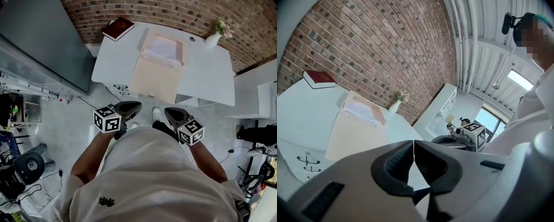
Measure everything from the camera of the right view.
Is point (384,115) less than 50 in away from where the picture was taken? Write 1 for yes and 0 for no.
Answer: 1
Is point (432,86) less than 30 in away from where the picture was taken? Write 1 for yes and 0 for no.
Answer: 0
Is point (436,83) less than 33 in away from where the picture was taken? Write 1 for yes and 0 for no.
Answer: 0
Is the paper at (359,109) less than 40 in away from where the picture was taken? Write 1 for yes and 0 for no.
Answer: 1
